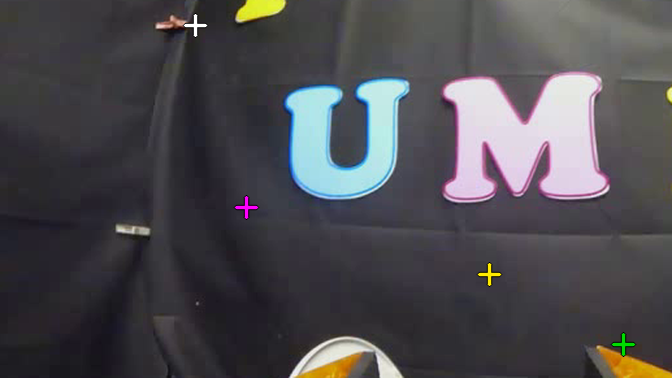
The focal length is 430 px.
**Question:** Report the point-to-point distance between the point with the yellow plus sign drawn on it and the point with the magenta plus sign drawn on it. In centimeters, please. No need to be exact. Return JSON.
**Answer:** {"answer_cm": 67}

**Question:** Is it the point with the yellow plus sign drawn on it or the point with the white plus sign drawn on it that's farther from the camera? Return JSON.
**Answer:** {"answer": "point with the white plus sign drawn on it"}

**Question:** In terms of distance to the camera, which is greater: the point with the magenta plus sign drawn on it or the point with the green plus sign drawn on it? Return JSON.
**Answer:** {"answer": "point with the magenta plus sign drawn on it"}

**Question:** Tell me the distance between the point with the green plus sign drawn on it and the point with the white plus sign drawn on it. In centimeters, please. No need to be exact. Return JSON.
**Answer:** {"answer_cm": 174}

